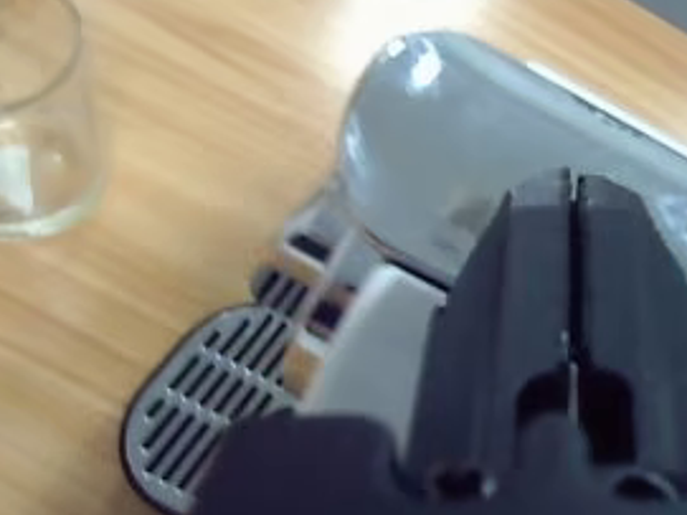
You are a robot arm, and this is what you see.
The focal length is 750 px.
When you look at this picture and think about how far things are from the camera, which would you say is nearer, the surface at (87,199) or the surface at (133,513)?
the surface at (133,513)
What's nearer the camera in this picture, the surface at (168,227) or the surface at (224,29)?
the surface at (168,227)
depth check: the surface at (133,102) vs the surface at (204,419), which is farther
the surface at (133,102)
